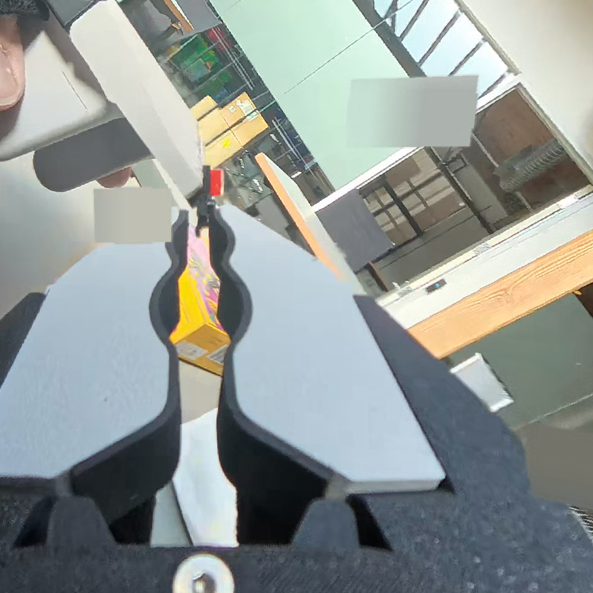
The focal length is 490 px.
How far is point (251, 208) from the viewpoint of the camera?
205.7 cm

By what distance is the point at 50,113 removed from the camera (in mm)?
123

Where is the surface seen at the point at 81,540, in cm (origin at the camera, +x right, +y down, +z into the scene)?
(-2.5, 2.8, 5.5)

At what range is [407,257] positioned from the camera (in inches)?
201.09

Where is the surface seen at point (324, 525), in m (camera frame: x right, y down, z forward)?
(0.002, 0.027, 0.063)

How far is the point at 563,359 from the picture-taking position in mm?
3862

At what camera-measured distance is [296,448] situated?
0.070 m

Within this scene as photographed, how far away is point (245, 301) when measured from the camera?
0.095m

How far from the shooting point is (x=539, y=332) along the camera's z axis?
3.869 m

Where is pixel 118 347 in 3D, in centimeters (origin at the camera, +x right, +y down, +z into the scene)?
(-3.1, 0.8, 7.9)

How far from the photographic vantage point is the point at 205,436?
12.58 inches

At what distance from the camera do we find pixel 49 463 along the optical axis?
0.062m
